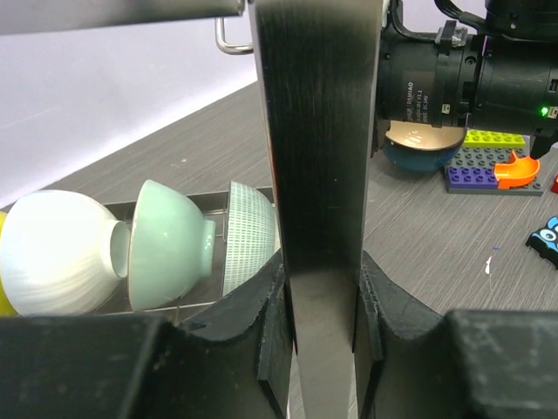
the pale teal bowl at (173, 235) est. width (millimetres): 71
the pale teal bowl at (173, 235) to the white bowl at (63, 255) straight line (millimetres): 81
